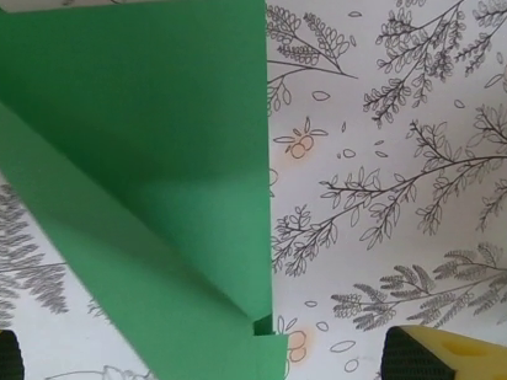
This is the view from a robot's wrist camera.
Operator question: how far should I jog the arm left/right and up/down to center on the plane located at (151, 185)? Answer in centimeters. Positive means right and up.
(-1.3, 1.3)

